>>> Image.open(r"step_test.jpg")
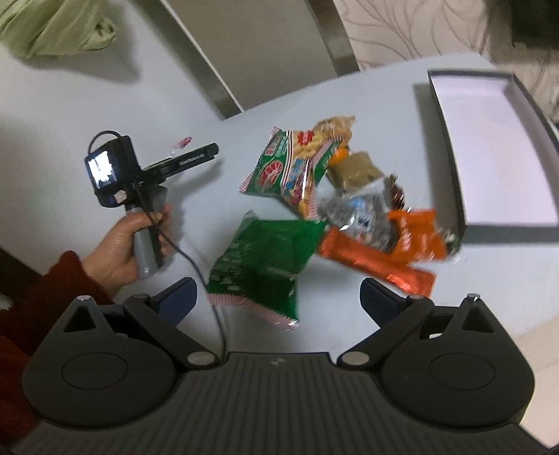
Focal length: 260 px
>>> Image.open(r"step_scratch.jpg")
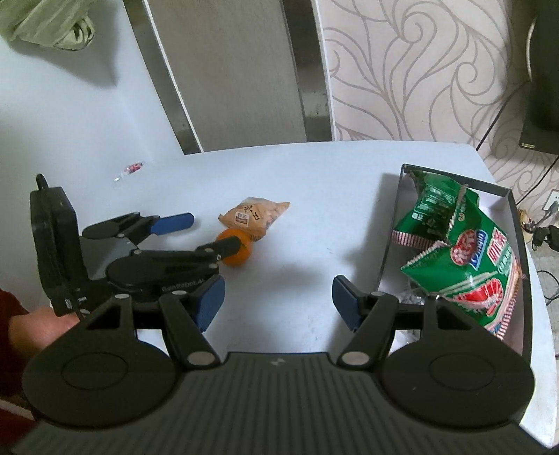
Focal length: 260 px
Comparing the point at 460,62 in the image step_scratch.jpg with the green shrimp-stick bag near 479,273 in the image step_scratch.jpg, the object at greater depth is the point at 460,62 in the image step_scratch.jpg.
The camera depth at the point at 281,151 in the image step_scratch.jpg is 46.5 cm.
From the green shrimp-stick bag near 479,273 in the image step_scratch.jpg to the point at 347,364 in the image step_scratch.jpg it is 15.3 cm.
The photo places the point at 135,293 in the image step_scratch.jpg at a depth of 15.6 cm.
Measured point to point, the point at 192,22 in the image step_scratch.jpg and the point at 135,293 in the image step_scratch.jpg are 48.8 cm apart.
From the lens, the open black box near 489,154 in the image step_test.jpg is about 24.2 cm away.
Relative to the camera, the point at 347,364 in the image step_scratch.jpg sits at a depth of 5.5 cm.
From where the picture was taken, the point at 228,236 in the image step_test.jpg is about 37.2 cm away.
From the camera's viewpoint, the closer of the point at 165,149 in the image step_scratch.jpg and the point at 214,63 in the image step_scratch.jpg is the point at 214,63 in the image step_scratch.jpg.
